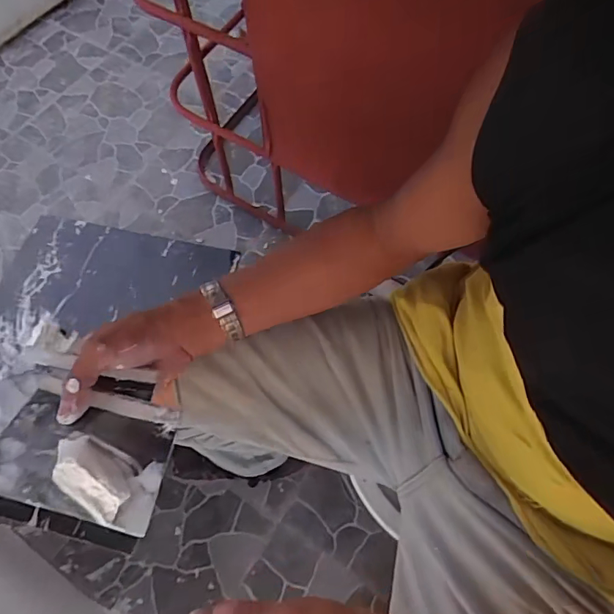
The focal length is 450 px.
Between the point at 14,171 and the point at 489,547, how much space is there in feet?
4.385

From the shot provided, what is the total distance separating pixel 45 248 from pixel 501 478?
87.0 centimetres

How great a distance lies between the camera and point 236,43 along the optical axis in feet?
2.310

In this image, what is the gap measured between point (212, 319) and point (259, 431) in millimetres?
143

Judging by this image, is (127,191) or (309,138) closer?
(309,138)

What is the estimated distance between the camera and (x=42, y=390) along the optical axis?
0.383 m

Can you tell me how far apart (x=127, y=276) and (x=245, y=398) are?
1.557 ft

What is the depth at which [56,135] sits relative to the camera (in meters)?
1.232

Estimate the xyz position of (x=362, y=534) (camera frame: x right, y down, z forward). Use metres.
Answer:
(0.101, 0.417, 0.825)

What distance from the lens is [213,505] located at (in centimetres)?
85.2

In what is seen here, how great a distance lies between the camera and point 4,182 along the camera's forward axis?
116.1 centimetres

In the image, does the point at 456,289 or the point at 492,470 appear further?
the point at 456,289

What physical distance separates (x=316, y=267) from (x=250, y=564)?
0.628m

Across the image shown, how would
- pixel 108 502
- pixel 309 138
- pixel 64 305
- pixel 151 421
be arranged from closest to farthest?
pixel 108 502, pixel 151 421, pixel 309 138, pixel 64 305

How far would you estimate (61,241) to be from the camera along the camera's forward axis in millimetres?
880

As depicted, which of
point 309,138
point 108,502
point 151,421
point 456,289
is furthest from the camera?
point 309,138

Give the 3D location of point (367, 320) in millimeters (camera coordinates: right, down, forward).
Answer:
(67, 15, 498)

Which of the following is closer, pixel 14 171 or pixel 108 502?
pixel 108 502

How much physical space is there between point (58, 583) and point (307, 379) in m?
0.629

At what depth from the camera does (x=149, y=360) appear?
402mm

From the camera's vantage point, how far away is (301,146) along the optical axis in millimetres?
721

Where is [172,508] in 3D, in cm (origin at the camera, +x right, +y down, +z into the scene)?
(-25.6, 38.3, 85.8)

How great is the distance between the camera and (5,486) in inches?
13.39
